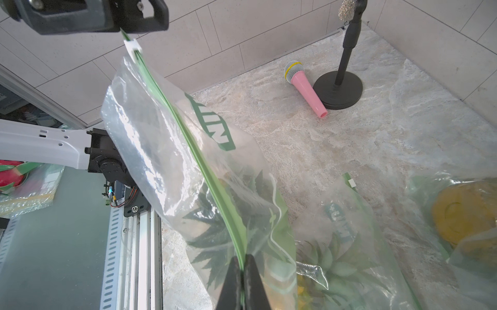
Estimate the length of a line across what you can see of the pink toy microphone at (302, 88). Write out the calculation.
True span ≈ 16.4 cm
Edges: (288, 62), (317, 115)
Span in the image = sqrt((317 - 288)^2 + (115 - 62)^2) = 60 px
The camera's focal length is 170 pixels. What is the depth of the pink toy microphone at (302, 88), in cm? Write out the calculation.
Distance = focal length * true span / span in the image = 170 * 16.4 / 60 = 46.5 cm
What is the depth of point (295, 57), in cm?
55.8
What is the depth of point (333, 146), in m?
0.40
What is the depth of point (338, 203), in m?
0.34
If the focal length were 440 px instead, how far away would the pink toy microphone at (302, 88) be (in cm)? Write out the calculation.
Distance = focal length * true span / span in the image = 440 * 16.4 / 60 = 120.3 cm
